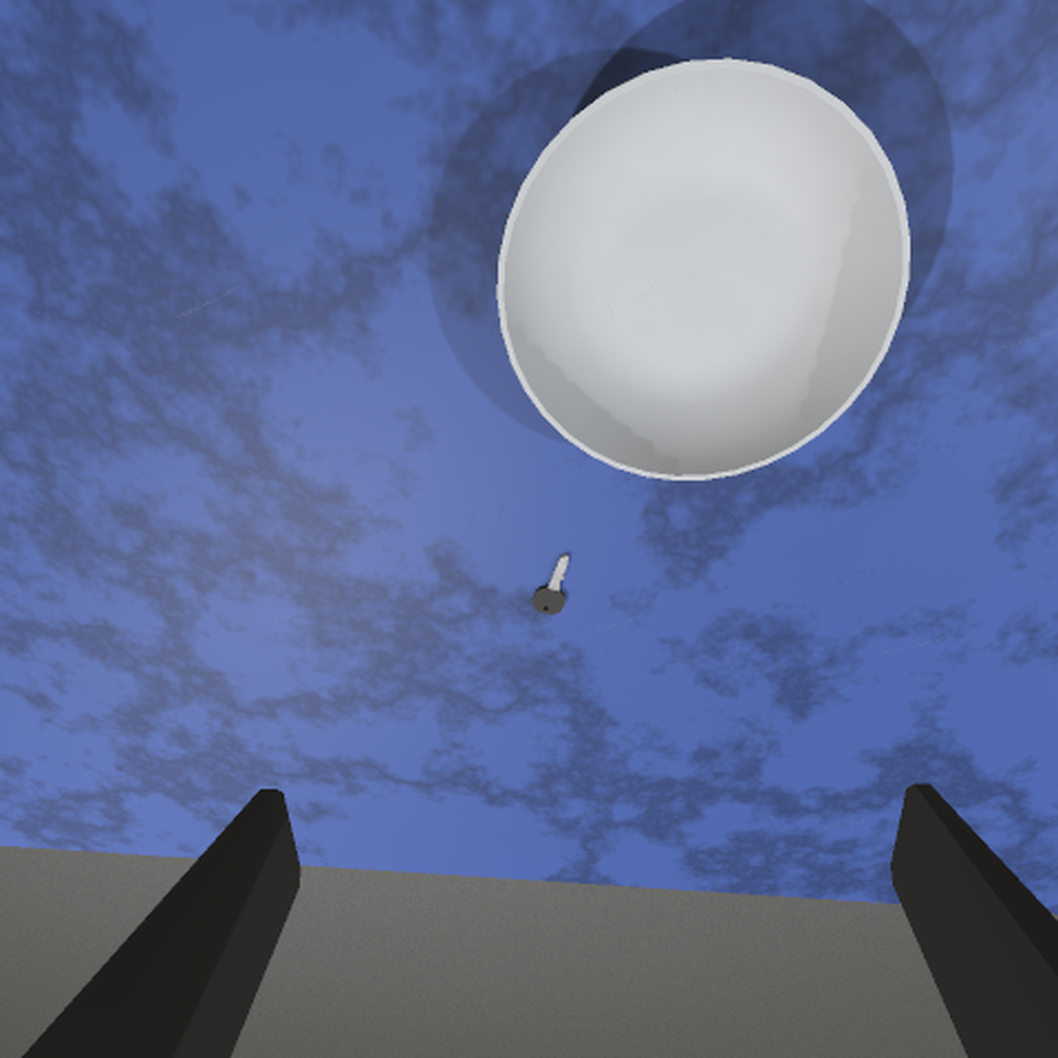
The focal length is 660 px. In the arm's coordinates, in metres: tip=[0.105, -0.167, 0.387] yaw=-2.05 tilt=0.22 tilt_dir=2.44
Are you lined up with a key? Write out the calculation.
Key: at (552, 591)
Going straight down, the gripper lands at: (617, 289)
Error right in the image: about -0.041 m
Error up in the image: about -0.197 m
Image right, in the arm's axes = (cos(yaw), sin(yaw)) = (cos(-2.05), sin(-2.05)) = (-0.461, -0.887)
Image up, in the arm's axes = (-sin(yaw), cos(yaw)) = (0.887, -0.461)
Move = error right * image right + error up * image up = -0.041 * (-0.461, -0.887) + (-0.197) * (0.887, -0.461) = (-0.156, 0.127) m
Target = tip + move = (0.105, -0.167) + (-0.156, 0.127) = (-0.051, -0.040) m
Length of the move = sqrt((-0.156)^2 + 0.127^2) = 0.201 m
Lined up (within 0.02 m)? 0.201 >= 0.02, so no
